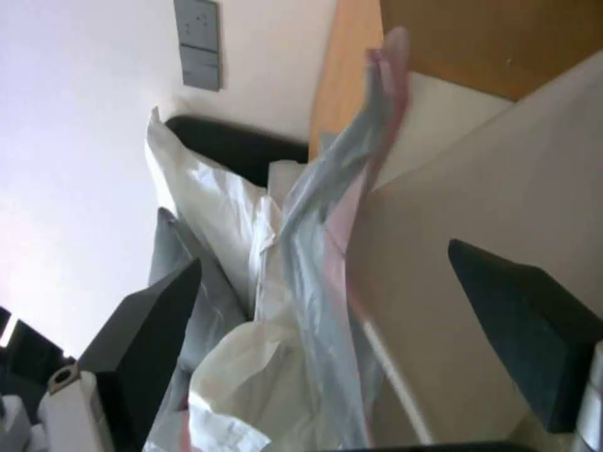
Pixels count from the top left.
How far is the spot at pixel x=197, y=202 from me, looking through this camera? Its depth is about 0.780 meters.
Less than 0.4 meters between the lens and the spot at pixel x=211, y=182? No.
